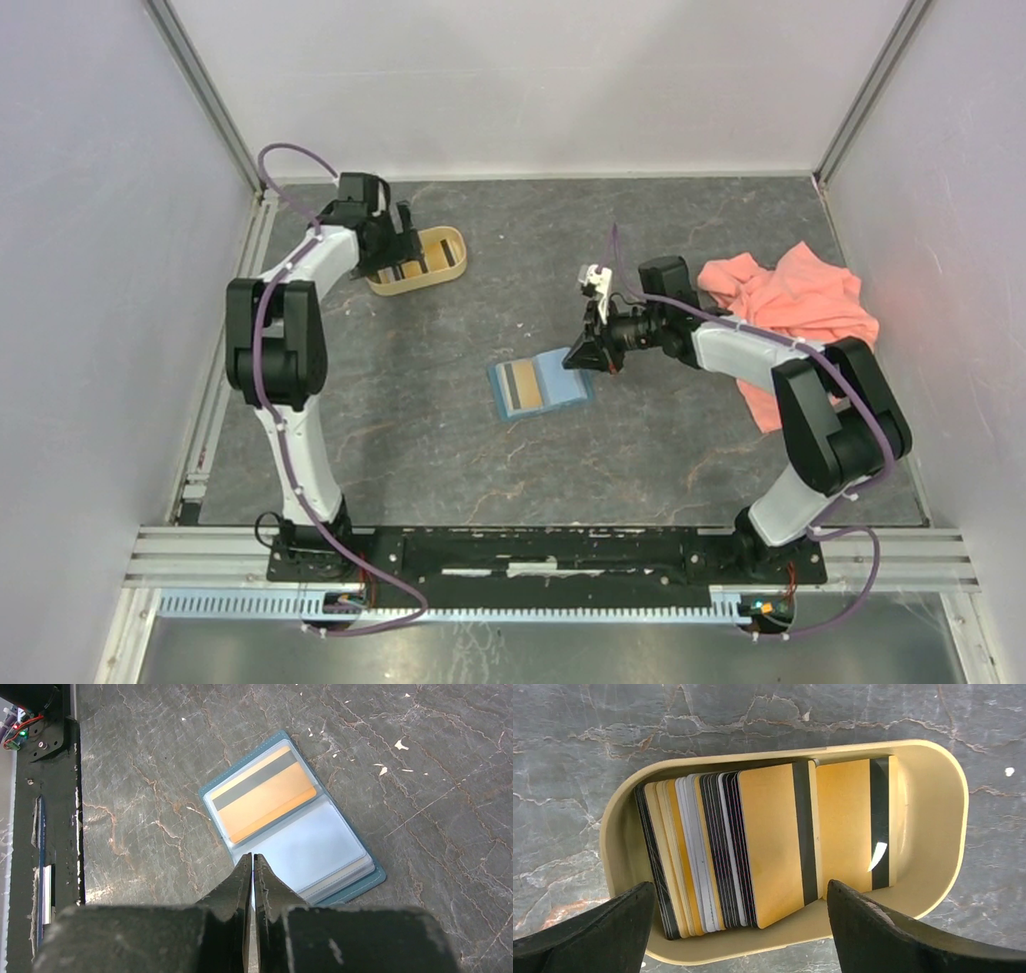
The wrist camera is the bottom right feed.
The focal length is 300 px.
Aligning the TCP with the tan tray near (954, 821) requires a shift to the right.
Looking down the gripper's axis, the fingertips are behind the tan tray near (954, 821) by 3.7 centimeters.
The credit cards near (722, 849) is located 2.2 centimeters from the end effector's fingertips.
